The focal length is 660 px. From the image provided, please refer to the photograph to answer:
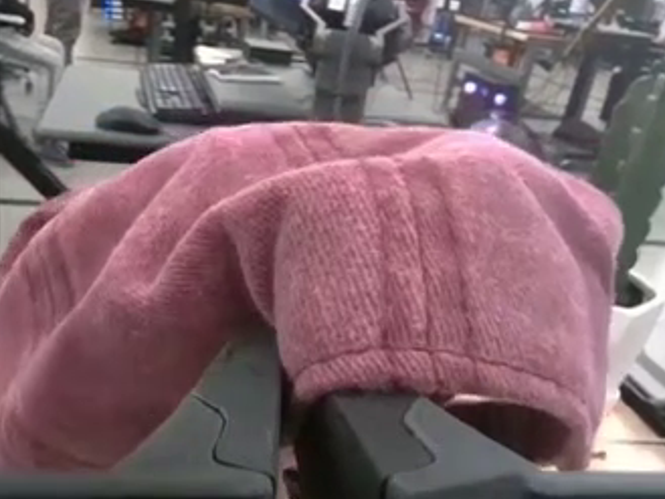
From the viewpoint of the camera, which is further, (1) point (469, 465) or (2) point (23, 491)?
(1) point (469, 465)

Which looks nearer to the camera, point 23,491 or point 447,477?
point 23,491

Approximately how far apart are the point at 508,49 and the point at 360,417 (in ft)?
16.69

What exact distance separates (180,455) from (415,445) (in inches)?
0.89

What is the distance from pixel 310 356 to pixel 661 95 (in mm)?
680

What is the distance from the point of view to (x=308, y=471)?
0.09 m

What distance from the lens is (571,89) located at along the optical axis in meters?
4.76

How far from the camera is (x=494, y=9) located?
485.7 centimetres

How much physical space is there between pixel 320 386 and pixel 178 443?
0.02 meters

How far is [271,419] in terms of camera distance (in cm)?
7.0

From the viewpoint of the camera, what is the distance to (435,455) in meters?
0.07

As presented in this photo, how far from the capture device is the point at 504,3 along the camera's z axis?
15.901 ft

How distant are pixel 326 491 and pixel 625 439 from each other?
0.74 meters

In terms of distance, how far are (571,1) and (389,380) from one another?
5.20 m

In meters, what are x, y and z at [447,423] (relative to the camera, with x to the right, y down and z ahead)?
(0.012, 0.018, 0.072)

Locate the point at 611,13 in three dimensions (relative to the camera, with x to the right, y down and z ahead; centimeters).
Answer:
(181.5, -156.9, 462.8)

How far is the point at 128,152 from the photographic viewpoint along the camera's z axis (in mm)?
1144

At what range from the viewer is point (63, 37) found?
3451 millimetres

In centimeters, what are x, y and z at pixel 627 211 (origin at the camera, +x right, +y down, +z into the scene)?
(28.7, -3.9, 70.6)

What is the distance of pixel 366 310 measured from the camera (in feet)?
0.29
